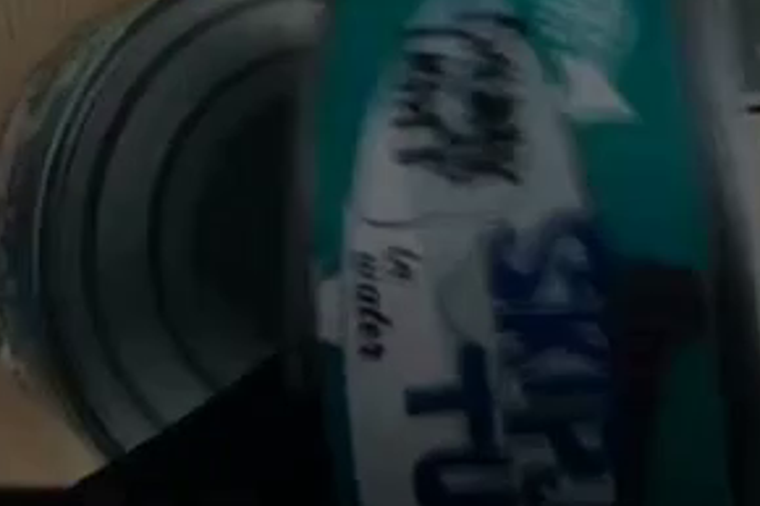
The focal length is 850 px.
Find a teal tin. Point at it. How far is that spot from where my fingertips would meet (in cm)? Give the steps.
Where the fingertips would meet: pixel (551, 302), depth ≈ 10.9 cm
Teal tin: pixel (546, 376), depth ≈ 6.9 cm
Forward = object depth - fingertip depth = 6.9 - 10.9 = -4.0 cm
Right of the fingertips ≈ -0.4 cm
Down from the fingertips ≈ -0.1 cm
Straight-line distance = √(forward² + right² + down²) = √((-4.0)² + (-0.4)² + (-0.1)²) = 4.0 cm
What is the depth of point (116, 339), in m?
0.111
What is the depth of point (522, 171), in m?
0.071
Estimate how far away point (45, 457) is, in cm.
12.9
